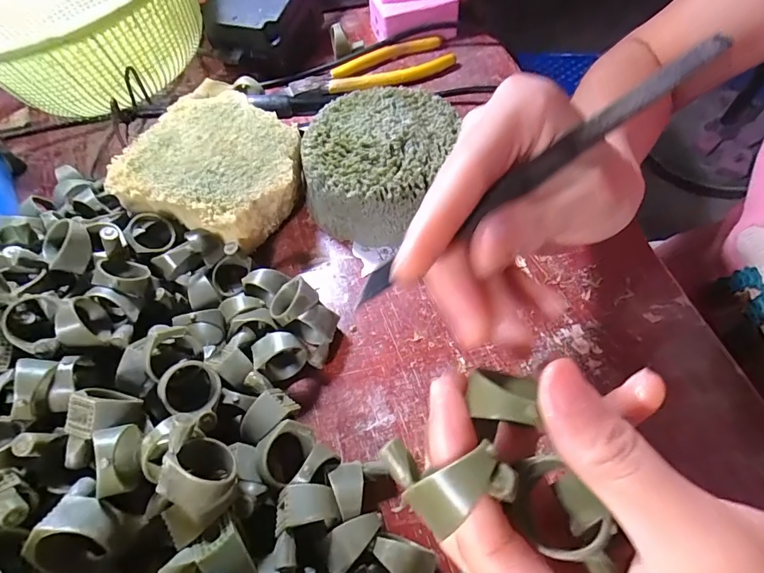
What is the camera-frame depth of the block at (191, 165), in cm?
28.4
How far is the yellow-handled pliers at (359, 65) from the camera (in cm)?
35.8
